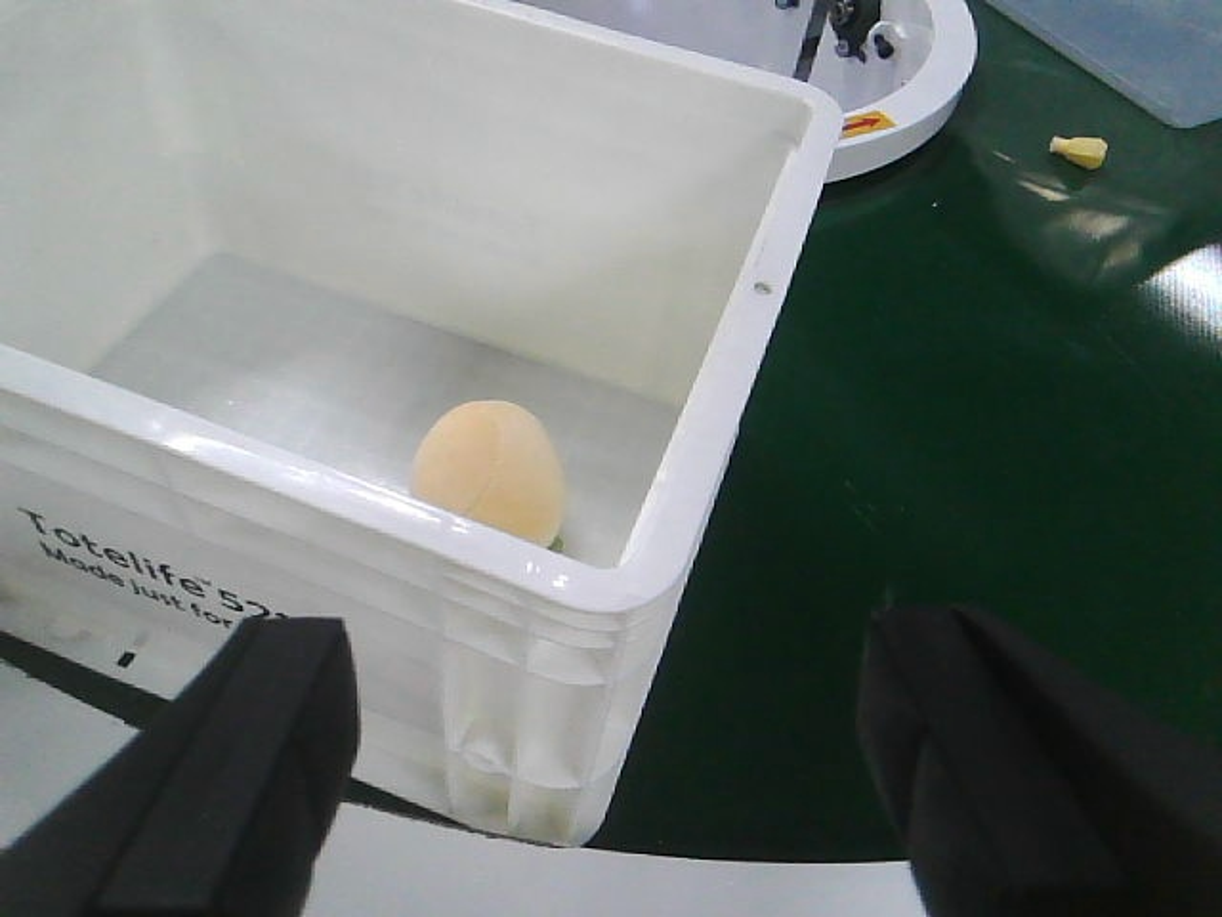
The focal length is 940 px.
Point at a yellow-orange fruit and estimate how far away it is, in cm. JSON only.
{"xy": [493, 469], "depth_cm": 41.1}
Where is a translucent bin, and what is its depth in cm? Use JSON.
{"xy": [1127, 39], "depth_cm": 91.6}
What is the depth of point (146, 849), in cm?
7.4
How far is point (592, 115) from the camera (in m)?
0.46
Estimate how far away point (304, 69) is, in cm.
50.2
